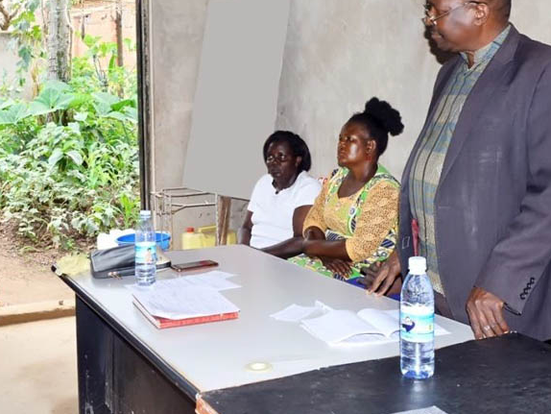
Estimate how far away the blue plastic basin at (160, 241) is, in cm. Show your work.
Endpoints: (118, 237), (170, 243)
Actual size ≈ 20.7 cm
Size in the image = sqrt((170 - 118)^2 + (243 - 237)^2) = 52 px
Focal length ≈ 710 px
Depth = focal length * actual size / size in the image = 710 * 20.7 / 52 = 282.6 cm
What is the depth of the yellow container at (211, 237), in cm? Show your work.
Endpoints: (200, 237), (237, 233)
Actual size ≈ 26.1 cm
Size in the image = sqrt((237 - 200)^2 + (237 - 233)^2) = 37 px
Depth = focal length * actual size / size in the image = 710 * 26.1 / 37 = 500.8 cm
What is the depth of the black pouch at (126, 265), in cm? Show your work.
Endpoints: (90, 269), (168, 258)
Actual size ≈ 26.6 cm
Size in the image = sqrt((168 - 90)^2 + (269 - 258)^2) = 79 px
Depth = focal length * actual size / size in the image = 710 * 26.6 / 79 = 239.1 cm
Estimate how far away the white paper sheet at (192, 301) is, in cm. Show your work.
Endpoints: (133, 292), (238, 310)
Actual size ≈ 29.8 cm
Size in the image = sqrt((238 - 133)^2 + (310 - 292)^2) = 107 px
Depth = focal length * actual size / size in the image = 710 * 29.8 / 107 = 197.7 cm
